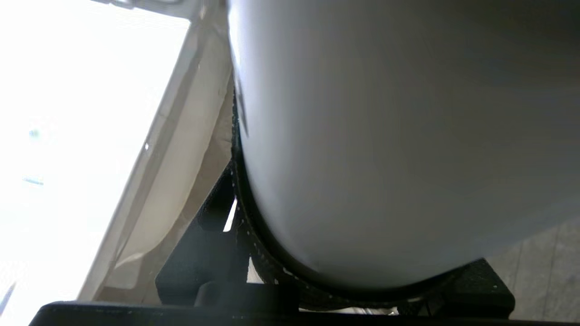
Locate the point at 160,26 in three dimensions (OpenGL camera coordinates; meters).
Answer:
(-0.108, 0.114, -0.242)

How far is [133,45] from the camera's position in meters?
0.240

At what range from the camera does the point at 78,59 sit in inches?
9.33

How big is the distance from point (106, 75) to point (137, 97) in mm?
31

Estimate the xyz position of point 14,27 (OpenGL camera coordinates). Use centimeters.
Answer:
(-22.4, 10.9, -23.5)

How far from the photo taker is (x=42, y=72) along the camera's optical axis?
0.773ft

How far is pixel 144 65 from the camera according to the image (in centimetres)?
24.0

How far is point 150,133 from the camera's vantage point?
24.5 cm

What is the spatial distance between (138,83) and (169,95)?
0.026m

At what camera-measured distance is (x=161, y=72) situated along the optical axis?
0.242 meters

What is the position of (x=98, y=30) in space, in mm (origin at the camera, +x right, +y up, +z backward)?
(-158, 108, -238)

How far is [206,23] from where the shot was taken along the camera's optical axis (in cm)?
26.8

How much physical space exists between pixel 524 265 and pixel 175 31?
786 mm

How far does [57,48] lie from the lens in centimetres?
23.6

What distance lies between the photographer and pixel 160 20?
0.793 feet
